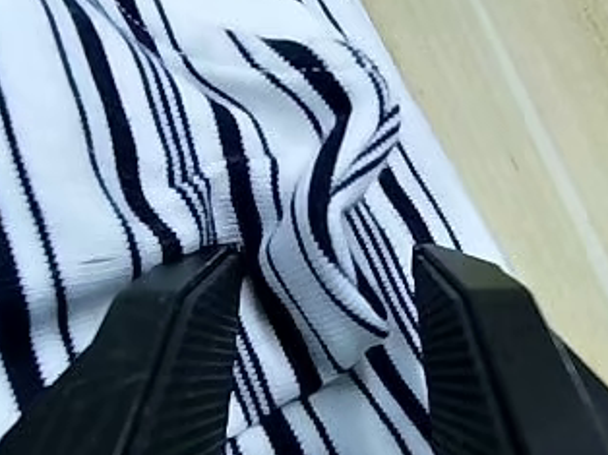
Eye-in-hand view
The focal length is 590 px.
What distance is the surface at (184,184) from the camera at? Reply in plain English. It's about 4.0 in away.
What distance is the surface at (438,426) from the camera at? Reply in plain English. It's about 3.2 in away.
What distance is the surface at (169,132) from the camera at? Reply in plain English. It's about 4.1 in away.
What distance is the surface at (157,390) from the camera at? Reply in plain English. It's about 2.5 in away.
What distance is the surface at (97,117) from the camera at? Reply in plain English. It's about 4.1 in away.
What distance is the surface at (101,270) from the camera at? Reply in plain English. It's about 3.7 in away.
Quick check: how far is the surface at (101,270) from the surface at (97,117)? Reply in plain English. approx 1.1 in
